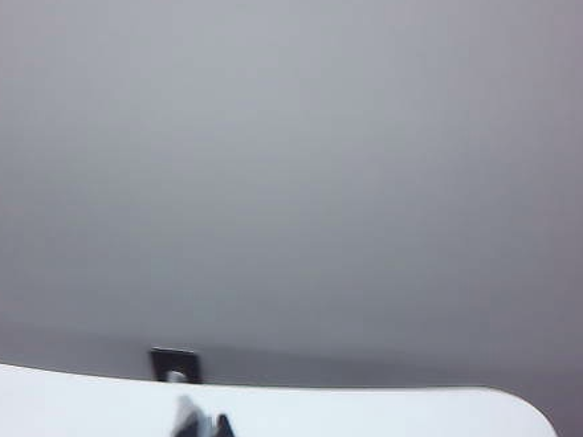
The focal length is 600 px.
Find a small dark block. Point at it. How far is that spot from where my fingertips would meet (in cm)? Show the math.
Where the fingertips would meet: pixel (208, 427), depth ≈ 9.6 cm
Small dark block: pixel (172, 364), depth ≈ 101.2 cm
Ahead = object depth − fingertip depth = 101.2 − 9.6 = 91.6 cm
Right of the fingertips ≈ -14.5 cm
Down from the fingertips ≈ 25.2 cm
Distance = √(ahead² + right² + down²) = √(91.6² + (-14.5)² + 25.2²) = 96.1 cm
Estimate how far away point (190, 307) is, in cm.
95.8
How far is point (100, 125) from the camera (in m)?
0.868
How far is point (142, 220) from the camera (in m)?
0.915
